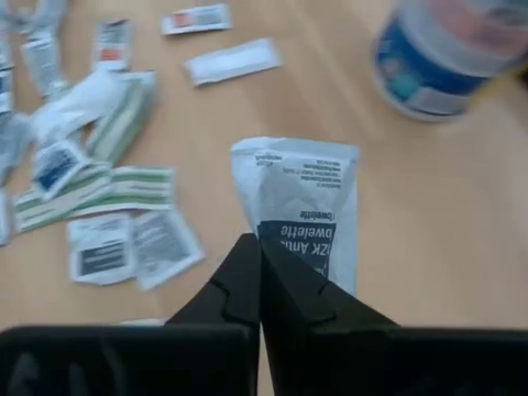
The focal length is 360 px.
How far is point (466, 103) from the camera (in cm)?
28.5
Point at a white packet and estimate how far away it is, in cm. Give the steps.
Location: (295, 174)
Edges: (245, 214), (356, 216)
Apparent size = √((356 − 245)² + (216 − 214)²) = 111 px
True size ≈ 3.8 cm
Depth = focal length × true size / apparent size = 360 × 3.8 / 111 = 12.3 cm
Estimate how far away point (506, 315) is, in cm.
27.5
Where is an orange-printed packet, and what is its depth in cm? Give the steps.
Location: (207, 18)
Edges: (162, 22), (230, 15)
Apparent size = √((230 − 162)² + (22 − 15)²) = 68 px
True size ≈ 6.7 cm
Depth = focal length × true size / apparent size = 360 × 6.7 / 68 = 35.5 cm
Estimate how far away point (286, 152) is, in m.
0.12
